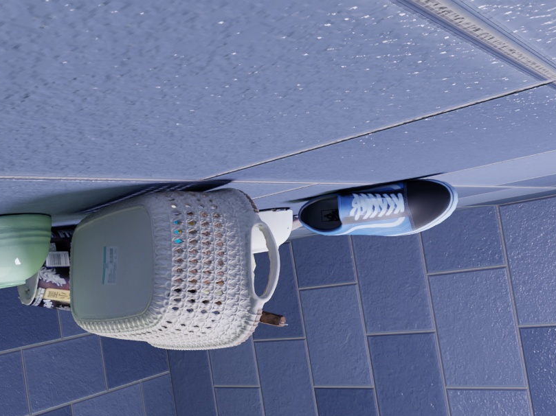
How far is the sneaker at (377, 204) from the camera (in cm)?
98.0
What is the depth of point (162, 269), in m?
0.654
